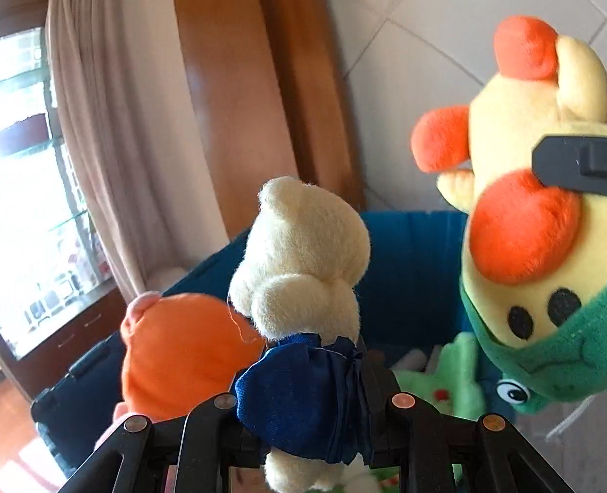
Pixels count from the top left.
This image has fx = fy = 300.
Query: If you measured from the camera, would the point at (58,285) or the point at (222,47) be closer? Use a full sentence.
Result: Of the point at (58,285) and the point at (222,47), the camera is closer to the point at (222,47).
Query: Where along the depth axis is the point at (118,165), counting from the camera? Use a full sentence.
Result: In this image, the depth of the point at (118,165) is roughly 104.0 cm.
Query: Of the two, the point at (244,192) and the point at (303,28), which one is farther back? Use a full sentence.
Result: For the point at (244,192) versus the point at (303,28), the deeper object is the point at (244,192).
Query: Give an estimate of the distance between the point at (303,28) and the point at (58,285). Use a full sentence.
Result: The estimated distance from the point at (58,285) to the point at (303,28) is 151.2 cm.
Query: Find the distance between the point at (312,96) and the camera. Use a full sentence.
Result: From the lens, the point at (312,96) is about 66.0 cm away.
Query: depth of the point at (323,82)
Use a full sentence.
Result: The camera sees the point at (323,82) at a depth of 63.2 cm.
